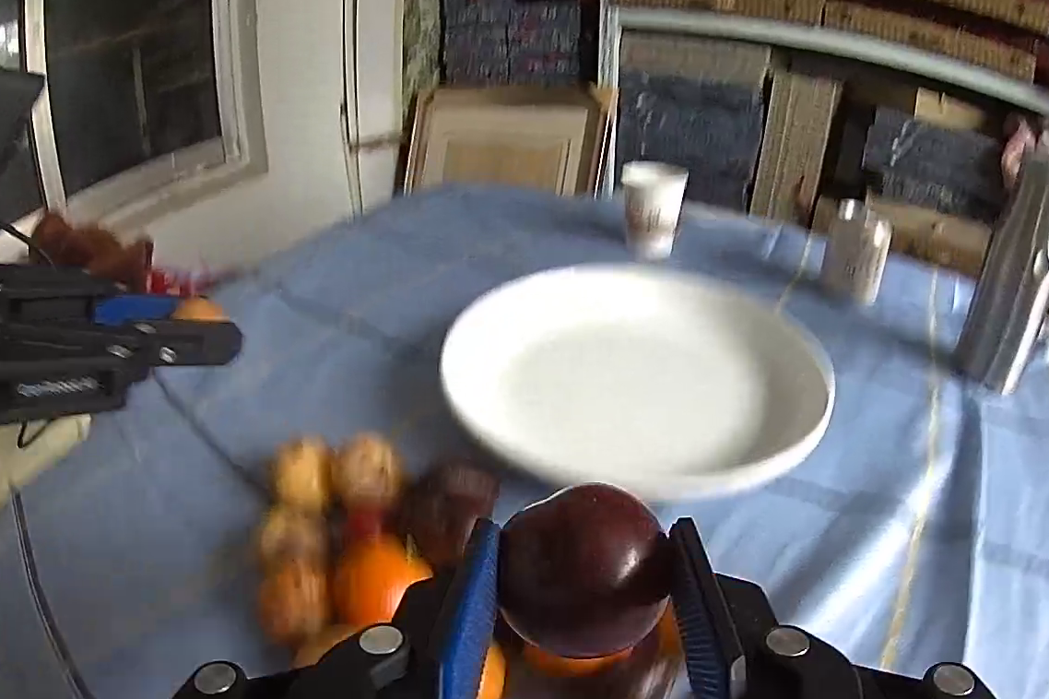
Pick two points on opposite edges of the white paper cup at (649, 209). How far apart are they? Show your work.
Real size ≈ 6.3 cm
Opposite edges: (624, 205), (680, 216)
Apparent size = √((680 - 624)² + (216 - 205)²) = 57 px
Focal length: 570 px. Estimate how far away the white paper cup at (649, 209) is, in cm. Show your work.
Depth = focal length × real size / apparent size = 570 × 6.3 / 57 = 63.0 cm
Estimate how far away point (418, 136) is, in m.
1.58
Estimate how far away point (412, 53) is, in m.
1.50
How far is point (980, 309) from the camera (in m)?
0.40
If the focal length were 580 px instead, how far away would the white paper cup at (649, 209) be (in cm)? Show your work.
Depth = focal length × real size / apparent size = 580 × 6.3 / 57 = 64.1 cm
